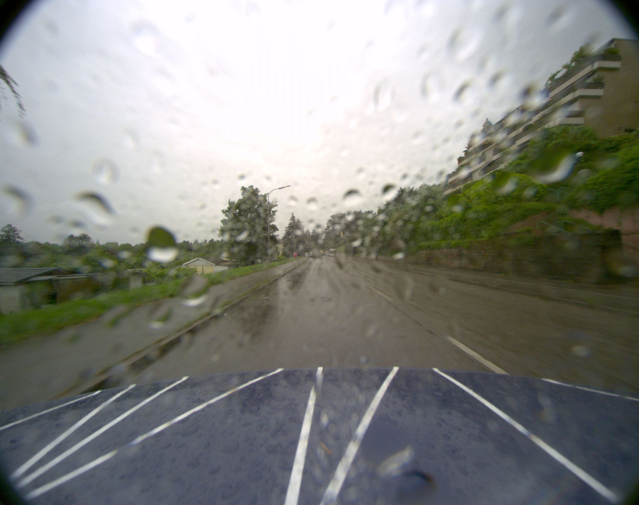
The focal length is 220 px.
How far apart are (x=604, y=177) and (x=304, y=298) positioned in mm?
13261

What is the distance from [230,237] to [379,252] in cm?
2283

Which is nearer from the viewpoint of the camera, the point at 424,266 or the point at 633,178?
the point at 633,178

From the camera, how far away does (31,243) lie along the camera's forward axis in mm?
66935

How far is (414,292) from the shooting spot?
8.76 m

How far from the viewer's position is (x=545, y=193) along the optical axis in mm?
14089

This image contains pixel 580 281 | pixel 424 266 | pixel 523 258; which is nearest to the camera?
pixel 580 281

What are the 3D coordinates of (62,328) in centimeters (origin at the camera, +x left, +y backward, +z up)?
(521, -453, -148)

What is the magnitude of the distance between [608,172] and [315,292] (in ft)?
42.4

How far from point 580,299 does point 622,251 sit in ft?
19.9

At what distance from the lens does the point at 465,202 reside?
15.4 meters

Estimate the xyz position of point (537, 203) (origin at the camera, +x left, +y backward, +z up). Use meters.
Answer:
(-13.97, -14.46, 3.33)

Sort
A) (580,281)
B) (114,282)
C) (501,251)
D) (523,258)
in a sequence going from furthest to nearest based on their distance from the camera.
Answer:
(114,282)
(501,251)
(523,258)
(580,281)

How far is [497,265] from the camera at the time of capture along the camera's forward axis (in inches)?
471

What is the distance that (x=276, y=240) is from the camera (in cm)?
3595

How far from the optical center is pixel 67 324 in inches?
179

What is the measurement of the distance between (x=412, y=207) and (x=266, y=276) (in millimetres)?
18594

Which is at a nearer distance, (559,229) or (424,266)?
(559,229)

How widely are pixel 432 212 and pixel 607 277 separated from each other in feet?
54.6

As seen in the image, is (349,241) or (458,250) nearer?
(458,250)

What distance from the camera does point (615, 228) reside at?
9143mm

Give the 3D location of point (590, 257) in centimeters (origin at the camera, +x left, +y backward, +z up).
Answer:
(-953, -792, -8)

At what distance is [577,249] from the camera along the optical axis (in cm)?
835
